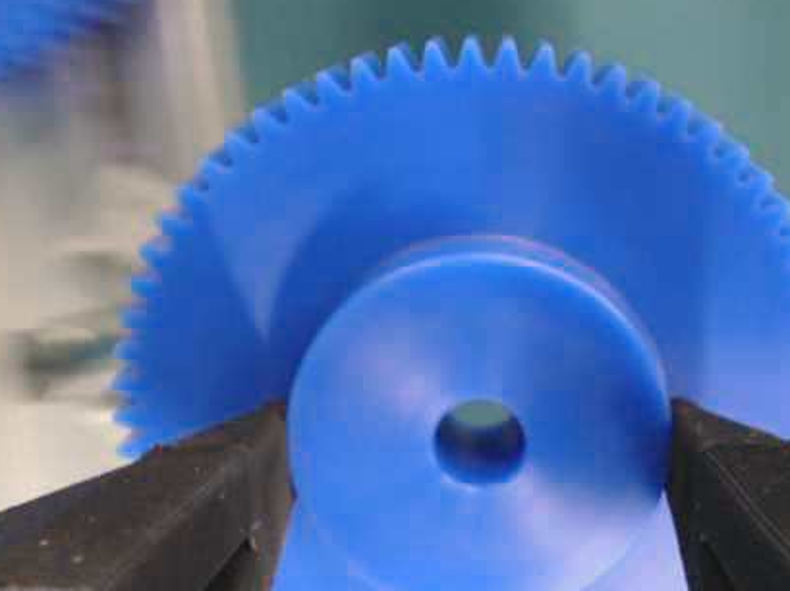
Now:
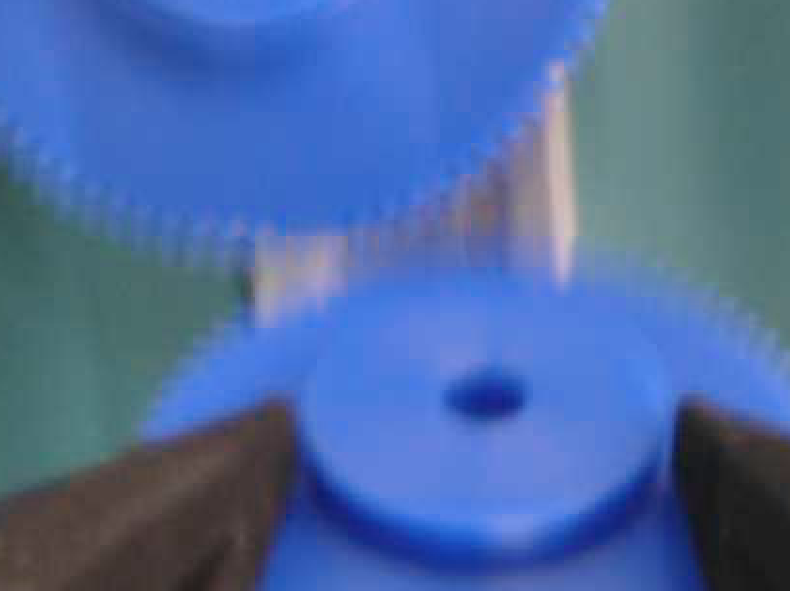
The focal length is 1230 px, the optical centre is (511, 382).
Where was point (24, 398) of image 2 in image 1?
out of view
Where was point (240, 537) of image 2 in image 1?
on the gripper
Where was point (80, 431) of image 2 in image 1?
out of view
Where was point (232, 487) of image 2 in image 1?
on the gripper
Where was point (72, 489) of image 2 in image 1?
on the gripper
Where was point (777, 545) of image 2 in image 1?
on the gripper
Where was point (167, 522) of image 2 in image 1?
on the gripper
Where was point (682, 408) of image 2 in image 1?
on the gripper
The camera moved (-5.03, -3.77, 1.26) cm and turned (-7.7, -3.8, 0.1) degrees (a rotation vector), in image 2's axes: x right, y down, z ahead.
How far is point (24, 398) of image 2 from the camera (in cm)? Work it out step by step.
Match in image 1: out of view, so can't triangulate
Depth ≈ 25.6 cm
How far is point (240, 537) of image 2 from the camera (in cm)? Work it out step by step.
Match in image 1: it moves with the camera, so can't triangulate
Depth ≈ 15.6 cm
